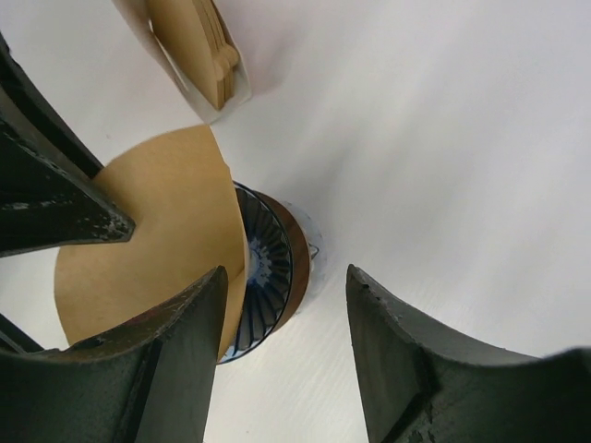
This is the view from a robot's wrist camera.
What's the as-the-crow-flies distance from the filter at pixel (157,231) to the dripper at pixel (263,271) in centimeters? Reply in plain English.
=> roughly 5.8 cm
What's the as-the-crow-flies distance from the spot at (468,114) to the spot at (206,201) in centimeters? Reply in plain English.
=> roughly 26.1 cm
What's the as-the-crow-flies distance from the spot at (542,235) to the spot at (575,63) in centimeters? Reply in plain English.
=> roughly 15.1 cm
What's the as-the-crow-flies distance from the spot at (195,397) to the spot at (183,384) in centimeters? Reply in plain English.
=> roughly 1.4 cm
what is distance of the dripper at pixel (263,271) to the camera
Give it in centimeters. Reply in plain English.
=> That's 19.5 cm.
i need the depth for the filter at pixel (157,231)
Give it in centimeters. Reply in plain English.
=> 17.1 cm or so.
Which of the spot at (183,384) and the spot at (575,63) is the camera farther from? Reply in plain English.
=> The spot at (575,63) is deeper.
